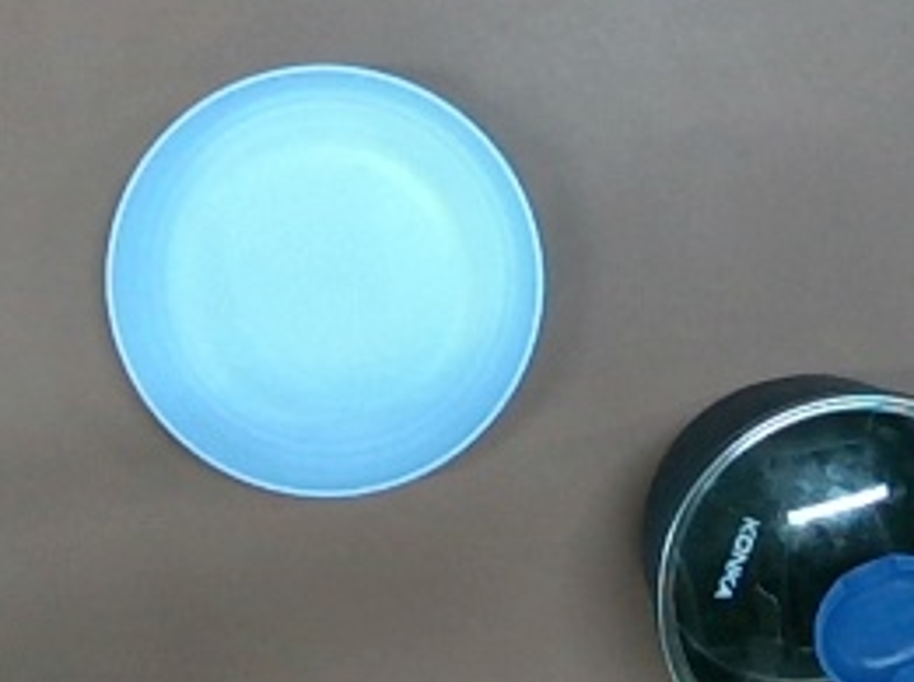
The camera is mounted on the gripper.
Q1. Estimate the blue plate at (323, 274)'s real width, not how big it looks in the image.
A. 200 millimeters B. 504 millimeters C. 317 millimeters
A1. A. 200 millimeters

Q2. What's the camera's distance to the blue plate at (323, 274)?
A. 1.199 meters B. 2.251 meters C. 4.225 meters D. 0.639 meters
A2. D. 0.639 meters

